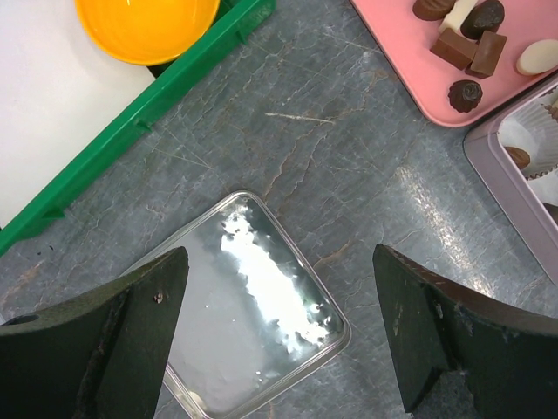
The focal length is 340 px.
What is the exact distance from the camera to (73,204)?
1.148 ft

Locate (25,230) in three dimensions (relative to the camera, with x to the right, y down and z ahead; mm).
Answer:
(-230, 18, 300)

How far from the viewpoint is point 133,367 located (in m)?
0.096

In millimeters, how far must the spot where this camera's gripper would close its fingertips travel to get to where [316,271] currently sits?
194

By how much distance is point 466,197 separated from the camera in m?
0.324

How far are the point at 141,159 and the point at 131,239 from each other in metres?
0.082

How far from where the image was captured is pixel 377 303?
1.094 ft

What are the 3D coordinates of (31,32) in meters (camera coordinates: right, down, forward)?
(-0.247, -0.174, 0.331)

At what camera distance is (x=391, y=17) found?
319mm

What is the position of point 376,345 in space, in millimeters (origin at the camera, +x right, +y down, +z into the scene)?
(91, 132, 335)

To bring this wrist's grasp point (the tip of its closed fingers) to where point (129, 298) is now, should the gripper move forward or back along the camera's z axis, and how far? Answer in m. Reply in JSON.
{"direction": "back", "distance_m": 0.056}

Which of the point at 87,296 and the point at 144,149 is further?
the point at 144,149

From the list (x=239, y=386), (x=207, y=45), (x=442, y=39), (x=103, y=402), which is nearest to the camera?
(x=103, y=402)

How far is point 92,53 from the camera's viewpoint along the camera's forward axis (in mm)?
331

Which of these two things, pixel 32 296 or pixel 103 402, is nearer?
pixel 103 402

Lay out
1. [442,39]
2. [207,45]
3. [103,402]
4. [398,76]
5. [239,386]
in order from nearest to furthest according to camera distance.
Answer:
[103,402]
[207,45]
[442,39]
[398,76]
[239,386]

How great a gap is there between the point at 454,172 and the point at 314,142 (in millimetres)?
137

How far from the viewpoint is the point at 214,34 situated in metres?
0.272

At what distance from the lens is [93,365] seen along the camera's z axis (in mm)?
76

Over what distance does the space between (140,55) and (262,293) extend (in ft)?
0.800

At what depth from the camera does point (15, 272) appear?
1.172ft

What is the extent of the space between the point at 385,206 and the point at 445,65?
0.142 m

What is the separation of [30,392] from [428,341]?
0.296 feet

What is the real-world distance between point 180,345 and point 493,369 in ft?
1.098

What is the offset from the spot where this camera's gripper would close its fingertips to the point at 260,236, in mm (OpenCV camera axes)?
(-22, 7, 188)

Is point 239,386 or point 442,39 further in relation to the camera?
point 239,386

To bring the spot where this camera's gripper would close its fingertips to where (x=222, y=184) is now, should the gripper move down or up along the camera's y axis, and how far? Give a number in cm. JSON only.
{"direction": "up", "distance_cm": 4.4}
